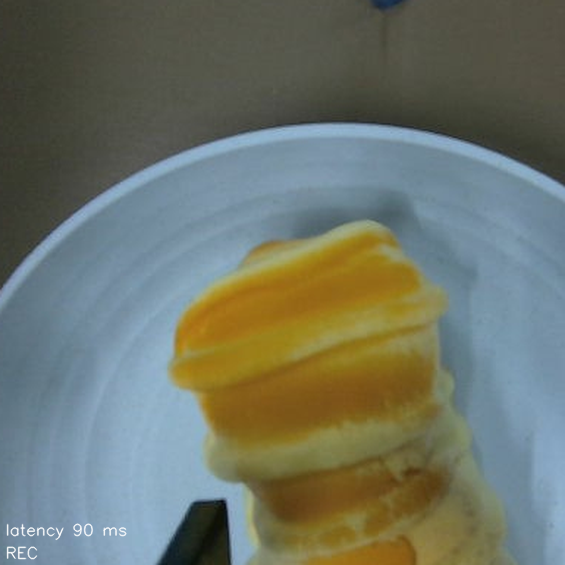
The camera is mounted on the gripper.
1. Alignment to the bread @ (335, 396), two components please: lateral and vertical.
Move the gripper 2.1 cm left and 3.2 cm up.
